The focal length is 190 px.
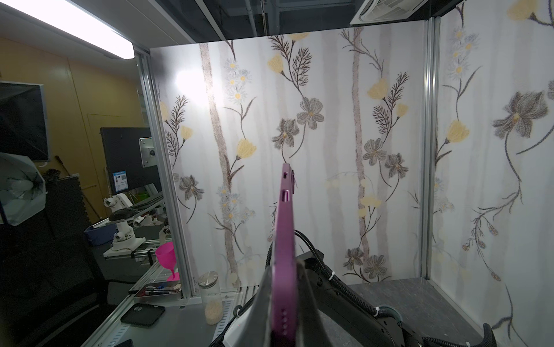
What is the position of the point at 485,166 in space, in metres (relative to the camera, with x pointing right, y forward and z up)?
(0.597, 0.581, 0.000)

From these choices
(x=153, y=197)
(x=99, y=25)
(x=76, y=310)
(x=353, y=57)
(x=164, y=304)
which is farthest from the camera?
(x=76, y=310)

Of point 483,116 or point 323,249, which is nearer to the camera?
point 483,116

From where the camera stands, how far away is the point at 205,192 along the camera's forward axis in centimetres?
79.0

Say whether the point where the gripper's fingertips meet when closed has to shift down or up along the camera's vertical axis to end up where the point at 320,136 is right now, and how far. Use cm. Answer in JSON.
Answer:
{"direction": "up", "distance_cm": 16.1}

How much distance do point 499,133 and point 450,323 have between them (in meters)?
0.573

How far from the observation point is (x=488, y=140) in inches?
22.25

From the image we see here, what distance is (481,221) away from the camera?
0.610 metres

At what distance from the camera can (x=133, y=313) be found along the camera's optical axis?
77.2 cm

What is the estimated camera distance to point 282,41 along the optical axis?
2.306 ft

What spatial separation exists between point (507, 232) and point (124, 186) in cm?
124.9

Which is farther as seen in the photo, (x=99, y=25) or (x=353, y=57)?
(x=353, y=57)

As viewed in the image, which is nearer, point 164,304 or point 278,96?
point 278,96

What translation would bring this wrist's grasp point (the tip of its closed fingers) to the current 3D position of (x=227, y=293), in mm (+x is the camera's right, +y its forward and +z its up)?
(-240, 739, -457)

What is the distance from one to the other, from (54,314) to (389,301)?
5.816 ft

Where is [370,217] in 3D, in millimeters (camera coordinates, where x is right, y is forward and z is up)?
(364, 831, -201)

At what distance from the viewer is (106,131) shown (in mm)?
679

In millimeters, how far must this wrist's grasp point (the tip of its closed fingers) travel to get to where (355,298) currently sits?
371

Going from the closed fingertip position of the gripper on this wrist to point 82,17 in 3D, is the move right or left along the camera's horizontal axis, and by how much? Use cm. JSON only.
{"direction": "left", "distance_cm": 46.0}

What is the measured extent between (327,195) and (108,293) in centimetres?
159.9

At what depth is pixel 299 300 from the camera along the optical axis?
71mm

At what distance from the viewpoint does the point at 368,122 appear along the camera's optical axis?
0.761 metres

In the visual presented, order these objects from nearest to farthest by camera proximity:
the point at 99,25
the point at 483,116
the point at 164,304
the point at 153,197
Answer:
1. the point at 99,25
2. the point at 483,116
3. the point at 164,304
4. the point at 153,197

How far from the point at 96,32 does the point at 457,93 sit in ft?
3.441

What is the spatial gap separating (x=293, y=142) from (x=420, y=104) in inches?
19.79

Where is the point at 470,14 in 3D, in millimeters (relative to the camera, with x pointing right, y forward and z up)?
(552, 580, 423)

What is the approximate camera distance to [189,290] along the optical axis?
0.836 m
